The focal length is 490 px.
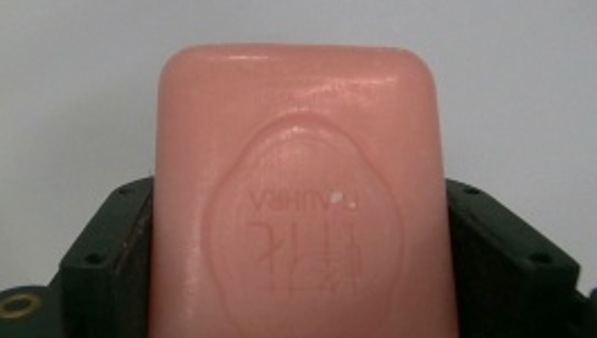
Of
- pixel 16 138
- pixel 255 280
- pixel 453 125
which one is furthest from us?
pixel 453 125

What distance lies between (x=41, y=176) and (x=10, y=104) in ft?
0.11

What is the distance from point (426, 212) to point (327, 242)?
18 mm

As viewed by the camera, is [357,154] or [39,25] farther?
[39,25]

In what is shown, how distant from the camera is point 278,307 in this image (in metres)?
0.08

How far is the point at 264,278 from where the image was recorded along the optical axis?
7.7 centimetres

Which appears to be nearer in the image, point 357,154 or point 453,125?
point 357,154

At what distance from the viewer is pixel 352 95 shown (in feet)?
0.28

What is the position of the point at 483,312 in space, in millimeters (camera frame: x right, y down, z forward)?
(29, 23, 80)

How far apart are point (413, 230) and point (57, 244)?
123mm

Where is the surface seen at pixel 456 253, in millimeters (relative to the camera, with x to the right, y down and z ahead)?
(27, 15, 87)

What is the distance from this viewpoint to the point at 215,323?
74 mm

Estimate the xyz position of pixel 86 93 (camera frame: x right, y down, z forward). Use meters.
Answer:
(-0.079, -0.028, 0.175)

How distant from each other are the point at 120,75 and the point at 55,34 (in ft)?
0.11

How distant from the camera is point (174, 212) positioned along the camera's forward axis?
7.9 centimetres

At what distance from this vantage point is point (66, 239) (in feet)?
0.51

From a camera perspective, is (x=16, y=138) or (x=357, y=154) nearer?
(x=357, y=154)

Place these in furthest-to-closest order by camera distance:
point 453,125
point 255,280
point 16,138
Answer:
point 453,125 → point 16,138 → point 255,280

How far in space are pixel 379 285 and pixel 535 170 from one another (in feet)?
0.42

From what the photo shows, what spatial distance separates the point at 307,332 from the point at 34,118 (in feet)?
0.47

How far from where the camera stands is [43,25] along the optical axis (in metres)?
0.18

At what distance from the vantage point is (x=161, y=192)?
81 millimetres

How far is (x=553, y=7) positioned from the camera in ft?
0.70
